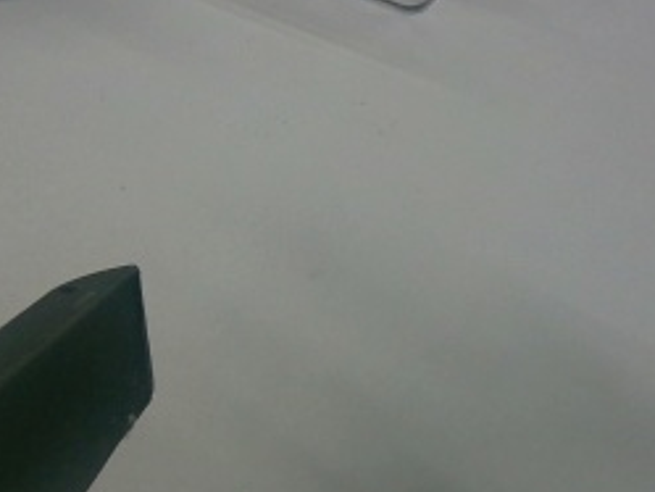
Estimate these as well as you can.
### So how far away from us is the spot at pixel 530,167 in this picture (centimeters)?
19.5 cm.

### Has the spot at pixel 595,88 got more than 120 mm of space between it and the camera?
Yep.

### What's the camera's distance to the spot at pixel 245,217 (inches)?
7.4 in.

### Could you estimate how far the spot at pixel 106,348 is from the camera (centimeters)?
8.1 cm.

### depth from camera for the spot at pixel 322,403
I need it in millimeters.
151 mm.

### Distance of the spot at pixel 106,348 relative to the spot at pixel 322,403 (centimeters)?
8.1 cm.

